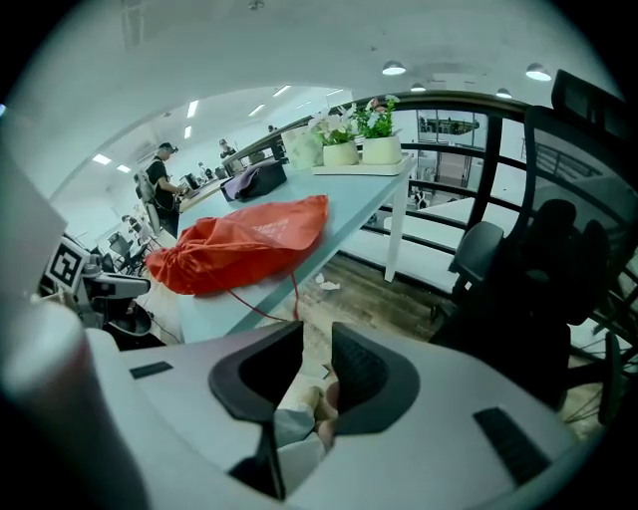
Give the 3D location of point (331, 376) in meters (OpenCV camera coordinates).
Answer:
(0.073, 0.628, 0.615)

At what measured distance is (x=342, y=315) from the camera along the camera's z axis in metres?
0.858

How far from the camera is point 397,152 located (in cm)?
33.4

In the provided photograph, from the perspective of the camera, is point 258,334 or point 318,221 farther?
point 318,221

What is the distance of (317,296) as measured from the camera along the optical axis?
1003mm

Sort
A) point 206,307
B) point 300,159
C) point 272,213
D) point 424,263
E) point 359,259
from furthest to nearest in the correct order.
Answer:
point 359,259
point 424,263
point 300,159
point 272,213
point 206,307

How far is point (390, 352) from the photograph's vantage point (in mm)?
62

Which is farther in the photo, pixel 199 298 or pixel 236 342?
pixel 199 298

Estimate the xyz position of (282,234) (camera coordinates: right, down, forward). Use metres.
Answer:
(-0.050, -0.023, 0.215)

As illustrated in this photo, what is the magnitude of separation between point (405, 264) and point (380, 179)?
0.750 metres

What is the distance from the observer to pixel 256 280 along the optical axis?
0.582 feet

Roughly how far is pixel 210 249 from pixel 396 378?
0.657ft

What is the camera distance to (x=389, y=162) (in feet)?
1.123

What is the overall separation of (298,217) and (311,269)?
95mm

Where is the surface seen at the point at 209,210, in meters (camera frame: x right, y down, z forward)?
(-0.471, -0.174, 0.568)

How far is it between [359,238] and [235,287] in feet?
3.920

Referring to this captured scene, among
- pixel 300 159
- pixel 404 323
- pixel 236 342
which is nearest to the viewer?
pixel 236 342

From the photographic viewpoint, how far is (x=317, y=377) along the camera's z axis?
62.6 centimetres

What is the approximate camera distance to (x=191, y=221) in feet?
1.767

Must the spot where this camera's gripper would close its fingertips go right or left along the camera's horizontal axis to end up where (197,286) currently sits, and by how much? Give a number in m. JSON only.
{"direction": "left", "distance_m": 0.162}

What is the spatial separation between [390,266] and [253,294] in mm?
847

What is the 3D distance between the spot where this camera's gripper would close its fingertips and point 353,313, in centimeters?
84.5

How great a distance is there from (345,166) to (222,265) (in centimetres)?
41.8

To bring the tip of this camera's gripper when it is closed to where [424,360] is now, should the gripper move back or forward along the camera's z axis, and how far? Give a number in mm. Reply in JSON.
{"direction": "back", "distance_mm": 55}

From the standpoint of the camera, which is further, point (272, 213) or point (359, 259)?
point (359, 259)

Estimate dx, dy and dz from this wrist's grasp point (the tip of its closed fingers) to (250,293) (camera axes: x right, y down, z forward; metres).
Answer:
(-0.072, -0.001, 0.061)

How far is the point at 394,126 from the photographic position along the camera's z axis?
29.1 centimetres
